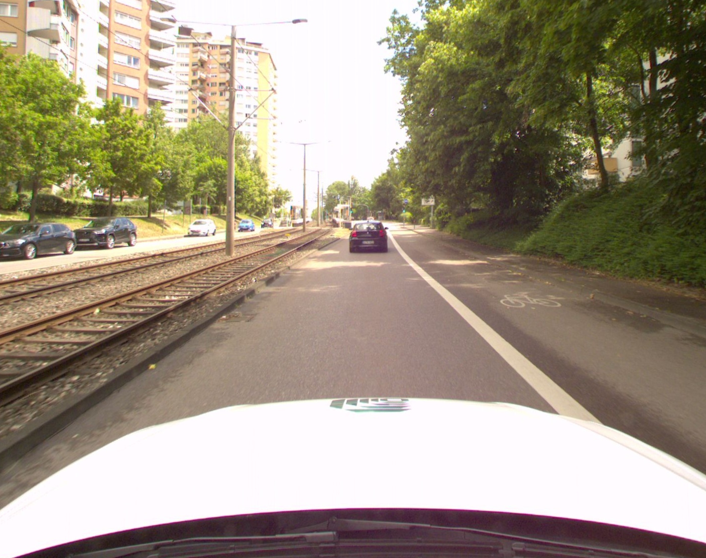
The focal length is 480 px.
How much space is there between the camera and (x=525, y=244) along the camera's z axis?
1783cm

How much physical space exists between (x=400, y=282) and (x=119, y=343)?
644 centimetres

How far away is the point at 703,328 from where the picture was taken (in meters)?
6.19

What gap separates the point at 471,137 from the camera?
59.9 ft

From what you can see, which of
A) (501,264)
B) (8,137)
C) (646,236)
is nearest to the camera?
(646,236)

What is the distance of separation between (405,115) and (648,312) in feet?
102

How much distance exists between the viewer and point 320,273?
13456 millimetres

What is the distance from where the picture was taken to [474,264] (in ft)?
51.3

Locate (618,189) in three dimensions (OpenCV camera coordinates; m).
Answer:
(8.16, -2.73, 14.44)

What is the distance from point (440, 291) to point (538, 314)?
2.58 metres

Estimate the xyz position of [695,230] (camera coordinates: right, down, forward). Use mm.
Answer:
(6669, -950, 9214)

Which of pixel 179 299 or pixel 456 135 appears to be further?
pixel 456 135

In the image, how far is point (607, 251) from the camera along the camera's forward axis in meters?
12.0

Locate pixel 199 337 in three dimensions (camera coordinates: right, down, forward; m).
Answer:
(-1.99, 0.72, 6.49)

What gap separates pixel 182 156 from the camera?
44.7 metres

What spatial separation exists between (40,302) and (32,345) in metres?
3.66

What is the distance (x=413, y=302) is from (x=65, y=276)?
33.6 ft

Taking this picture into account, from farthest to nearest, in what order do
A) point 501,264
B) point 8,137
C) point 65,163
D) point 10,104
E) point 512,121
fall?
point 65,163 → point 8,137 → point 10,104 → point 512,121 → point 501,264

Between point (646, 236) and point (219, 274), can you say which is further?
point (219, 274)

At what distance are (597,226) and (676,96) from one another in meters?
4.88

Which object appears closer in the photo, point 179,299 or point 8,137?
point 179,299

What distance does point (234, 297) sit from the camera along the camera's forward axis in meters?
9.06

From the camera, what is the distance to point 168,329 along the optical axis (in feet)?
23.0
